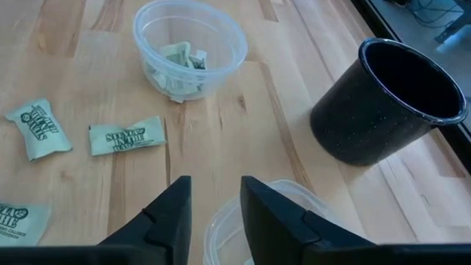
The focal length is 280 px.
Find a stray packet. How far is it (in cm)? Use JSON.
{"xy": [112, 139], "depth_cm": 23.0}
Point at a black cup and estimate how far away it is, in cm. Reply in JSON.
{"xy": [396, 84], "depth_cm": 28.5}
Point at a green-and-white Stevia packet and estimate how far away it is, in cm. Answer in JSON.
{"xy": [11, 225], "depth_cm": 18.0}
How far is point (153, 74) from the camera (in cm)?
26.0
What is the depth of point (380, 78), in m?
0.284
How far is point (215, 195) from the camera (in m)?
0.230
